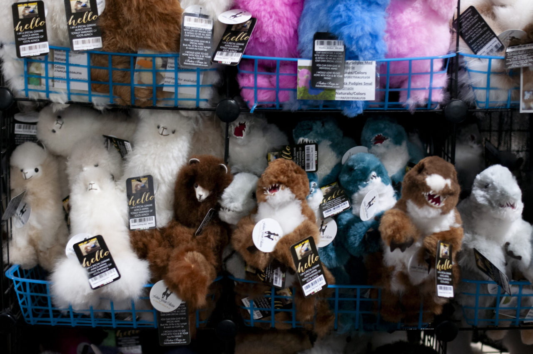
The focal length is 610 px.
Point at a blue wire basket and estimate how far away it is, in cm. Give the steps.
Position in the image: (284, 80)
Edge pixels: (239, 85), (447, 80)
Span in pixels = √((447 - 239)² + (85 - 80)²) = 208 px
Real span ≈ 35.4 cm
Distance from the camera = focal length · real span / span in pixels = 610 · 35.4 / 208 = 103.8 cm
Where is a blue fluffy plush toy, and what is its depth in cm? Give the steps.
Position in the image: (357, 190)
Edge pixels: (357, 256), (369, 153)
Span in pixels = √((369 - 357)² + (256 - 153)²) = 104 px
Real span ≈ 18.0 cm
Distance from the camera = focal length · real span / span in pixels = 610 · 18.0 / 104 = 105.6 cm
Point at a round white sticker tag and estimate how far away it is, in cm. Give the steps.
Position in the image: (266, 234)
Edge pixels: (261, 251), (272, 218)
Span in pixels = √((272 - 261)² + (251 - 218)²) = 35 px
Real span ≈ 5.6 cm
Distance from the camera = focal length · real span / span in pixels = 610 · 5.6 / 35 = 97.6 cm
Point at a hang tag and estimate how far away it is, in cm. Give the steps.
Position in the image: (444, 270)
Edge pixels: (443, 241), (445, 297)
Span in pixels = √((445 - 443)² + (297 - 241)²) = 56 px
Real span ≈ 9.0 cm
Distance from the camera = focal length · real span / span in pixels = 610 · 9.0 / 56 = 98.0 cm
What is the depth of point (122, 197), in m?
1.078
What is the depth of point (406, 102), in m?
1.038
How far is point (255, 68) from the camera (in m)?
1.020
